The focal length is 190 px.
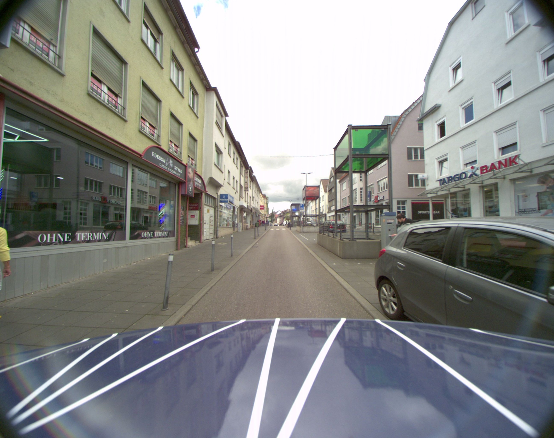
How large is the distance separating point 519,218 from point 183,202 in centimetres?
1719

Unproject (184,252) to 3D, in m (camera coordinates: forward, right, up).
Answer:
(9.27, -4.47, -1.48)

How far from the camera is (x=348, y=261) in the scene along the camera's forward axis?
23.3ft

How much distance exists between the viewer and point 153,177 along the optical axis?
24.2 feet

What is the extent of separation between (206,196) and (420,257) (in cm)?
1241

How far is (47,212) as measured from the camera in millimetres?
9180

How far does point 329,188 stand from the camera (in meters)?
47.9

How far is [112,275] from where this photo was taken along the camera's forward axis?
5.43 metres

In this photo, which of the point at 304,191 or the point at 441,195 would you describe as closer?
the point at 441,195

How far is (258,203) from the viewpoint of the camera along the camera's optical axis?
46.7m

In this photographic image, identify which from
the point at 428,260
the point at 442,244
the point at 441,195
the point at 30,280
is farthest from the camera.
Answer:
the point at 441,195

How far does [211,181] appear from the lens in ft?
41.8

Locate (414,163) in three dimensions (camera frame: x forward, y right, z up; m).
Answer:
(21.14, 14.81, 6.24)

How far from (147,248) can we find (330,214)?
1720 inches

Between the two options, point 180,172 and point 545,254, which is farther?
point 180,172

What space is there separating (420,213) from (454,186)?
8.03 meters

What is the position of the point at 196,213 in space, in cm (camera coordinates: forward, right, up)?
(1140, -476, 42)

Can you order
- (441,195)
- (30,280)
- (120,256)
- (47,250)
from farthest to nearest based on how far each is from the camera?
(441,195), (120,256), (47,250), (30,280)

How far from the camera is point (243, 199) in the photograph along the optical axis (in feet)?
85.6

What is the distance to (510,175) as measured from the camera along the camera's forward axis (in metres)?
10.4

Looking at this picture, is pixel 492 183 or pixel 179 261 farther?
pixel 492 183

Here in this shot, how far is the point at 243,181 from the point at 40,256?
2255 cm

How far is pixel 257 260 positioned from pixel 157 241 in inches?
156
